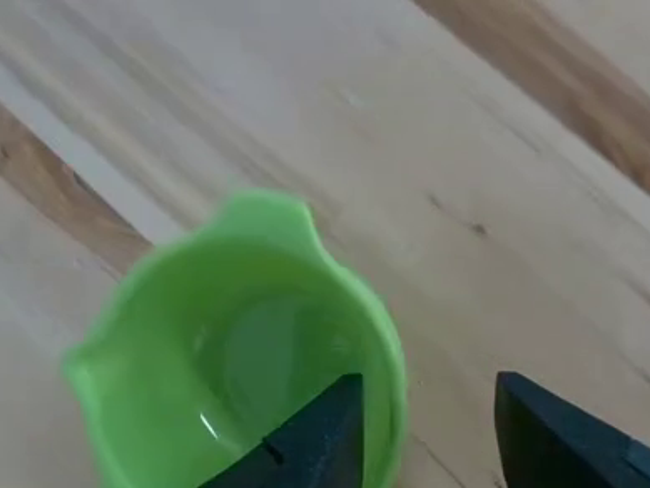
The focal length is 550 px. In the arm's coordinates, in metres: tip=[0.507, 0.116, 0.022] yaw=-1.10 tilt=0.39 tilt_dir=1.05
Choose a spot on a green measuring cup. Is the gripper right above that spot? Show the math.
Green measuring cup: at (243, 318)
Where the gripper would land: (445, 376)
Error right in the picture: about -0.050 m
Error up in the picture: about 0.013 m
Picture right, in the arm's axes = (cos(yaw), sin(yaw)) = (cos(-1.10), sin(-1.10)) = (0.454, -0.891)
Picture up, in the arm's axes = (-sin(yaw), cos(yaw)) = (0.891, 0.454)
Move = error right * picture right + error up * picture up = -0.050 * (0.454, -0.891) + 0.013 * (0.891, 0.454) = (-0.011, 0.050) m
Target = tip + move = (0.507, 0.116) + (-0.011, 0.050) = (0.496, 0.166) m
Length of the move = sqrt((-0.011)^2 + 0.050^2) = 0.051 m
Lined up (within 0.02 m)? 0.051 >= 0.02, so no
